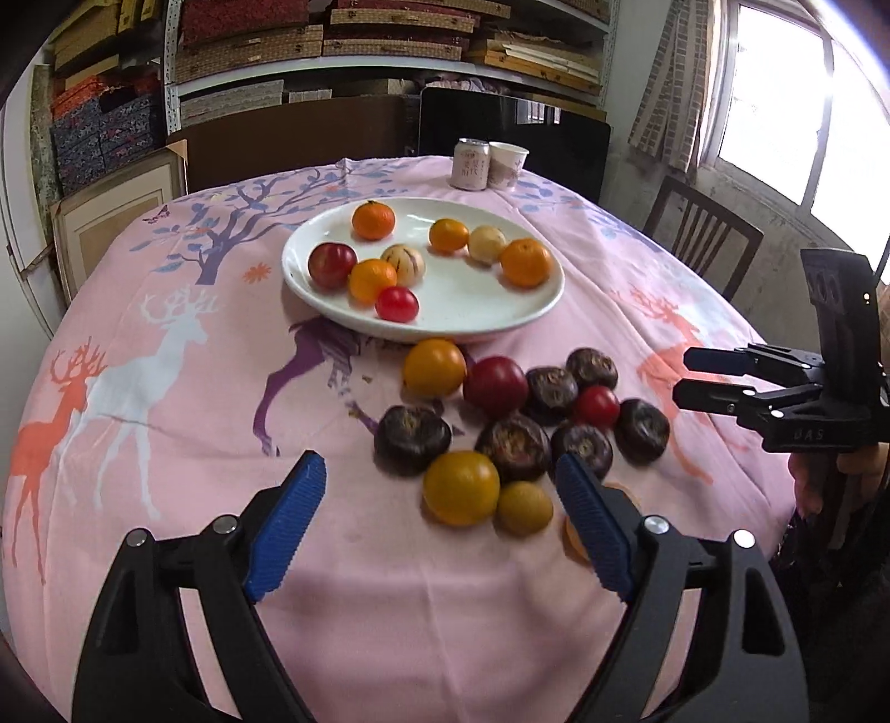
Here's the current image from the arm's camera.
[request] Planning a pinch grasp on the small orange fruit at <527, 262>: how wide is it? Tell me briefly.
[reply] Just about 45 millimeters.
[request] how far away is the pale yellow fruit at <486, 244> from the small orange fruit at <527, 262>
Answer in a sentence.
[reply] My estimate is 46 millimeters.
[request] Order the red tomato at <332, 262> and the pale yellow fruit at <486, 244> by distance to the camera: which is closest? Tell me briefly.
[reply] Going with the red tomato.
